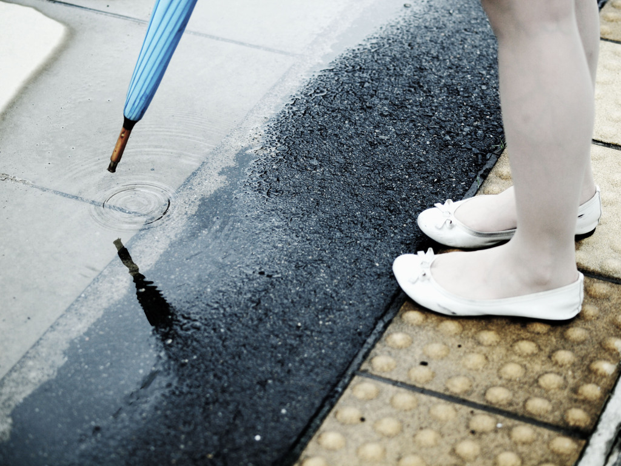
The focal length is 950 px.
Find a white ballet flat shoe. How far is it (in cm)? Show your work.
Position in the image: (458, 306)
Edges: (396, 278), (578, 311)
Size in the image = sqrt((578 - 396)**2 + (311 - 278)**2) = 185 px
Real size ~ 24.0 cm
Distance = focal length * real size / size in the image = 950 * 24.0 / 185 = 123.2 cm
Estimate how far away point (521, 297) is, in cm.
121.4
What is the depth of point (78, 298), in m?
1.265
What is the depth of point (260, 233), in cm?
137.1
